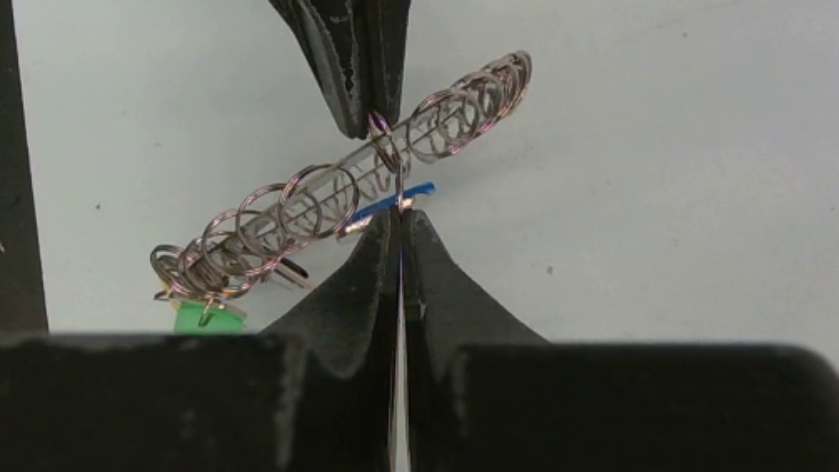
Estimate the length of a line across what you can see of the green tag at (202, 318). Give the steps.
True size ≈ 3.0 cm
Endpoints: (175, 318), (242, 318)
Apparent size = 242 − 175 = 67 px
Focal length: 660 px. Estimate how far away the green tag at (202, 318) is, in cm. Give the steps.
Depth = focal length × true size / apparent size = 660 × 3.0 / 67 = 29.6 cm
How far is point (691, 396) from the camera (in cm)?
3.2
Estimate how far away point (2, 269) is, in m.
0.293
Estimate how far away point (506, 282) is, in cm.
35.2
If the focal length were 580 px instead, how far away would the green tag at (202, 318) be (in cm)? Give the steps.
Depth = focal length × true size / apparent size = 580 × 3.0 / 67 = 26.0 cm
